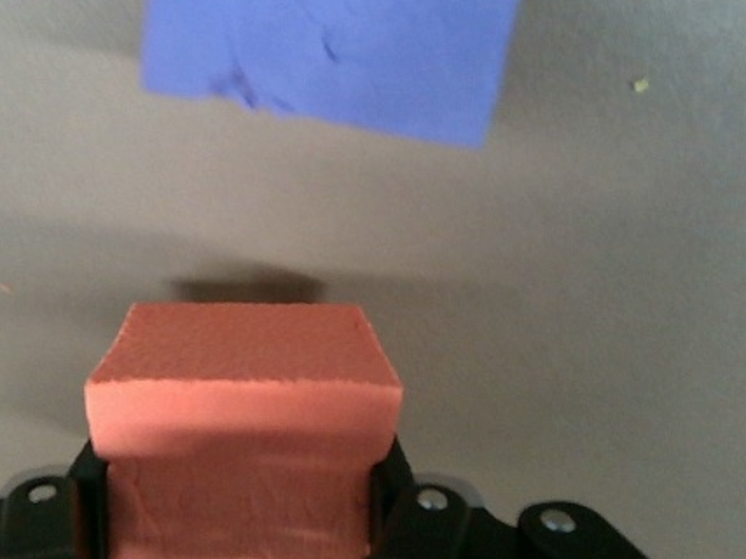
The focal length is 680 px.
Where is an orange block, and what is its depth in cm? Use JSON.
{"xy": [241, 418], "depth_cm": 13.0}
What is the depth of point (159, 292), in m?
0.20
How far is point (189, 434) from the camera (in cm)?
13.0
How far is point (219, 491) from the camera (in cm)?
13.2
